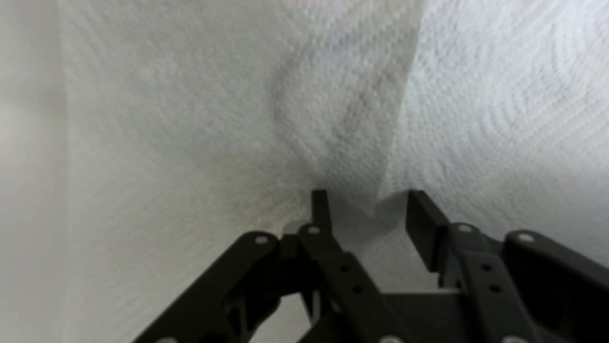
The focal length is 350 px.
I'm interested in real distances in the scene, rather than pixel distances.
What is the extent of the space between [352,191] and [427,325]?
93 millimetres

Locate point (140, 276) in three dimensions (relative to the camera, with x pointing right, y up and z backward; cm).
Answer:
(-9.7, -6.1, -20.6)

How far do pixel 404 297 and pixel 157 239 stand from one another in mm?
153

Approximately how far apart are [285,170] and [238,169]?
24 millimetres

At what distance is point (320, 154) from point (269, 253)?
2.59 inches

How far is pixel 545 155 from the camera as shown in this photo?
162 mm

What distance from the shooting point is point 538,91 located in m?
0.154

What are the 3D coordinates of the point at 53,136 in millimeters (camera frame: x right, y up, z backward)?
(-143, 21, -199)

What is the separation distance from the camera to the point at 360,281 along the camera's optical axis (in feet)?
0.300

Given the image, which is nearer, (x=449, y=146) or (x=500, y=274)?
(x=500, y=274)

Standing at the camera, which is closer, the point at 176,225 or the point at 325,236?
the point at 325,236

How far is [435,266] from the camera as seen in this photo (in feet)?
0.455

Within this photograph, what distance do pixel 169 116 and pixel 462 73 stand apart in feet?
0.445

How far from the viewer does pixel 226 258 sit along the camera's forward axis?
0.109 metres

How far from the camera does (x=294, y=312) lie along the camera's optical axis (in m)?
0.195

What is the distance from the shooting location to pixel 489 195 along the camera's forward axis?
17.3cm

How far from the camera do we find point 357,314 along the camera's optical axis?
77mm

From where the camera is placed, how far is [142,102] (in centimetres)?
16.8

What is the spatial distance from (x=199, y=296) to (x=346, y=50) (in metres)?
0.111

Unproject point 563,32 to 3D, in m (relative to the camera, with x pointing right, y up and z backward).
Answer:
(0.107, 0.059, -0.146)

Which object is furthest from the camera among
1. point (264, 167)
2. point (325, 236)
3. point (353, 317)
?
point (264, 167)

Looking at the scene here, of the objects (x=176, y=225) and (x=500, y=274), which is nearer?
(x=500, y=274)

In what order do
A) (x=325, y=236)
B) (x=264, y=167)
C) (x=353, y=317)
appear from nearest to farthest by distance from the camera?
(x=353, y=317), (x=325, y=236), (x=264, y=167)
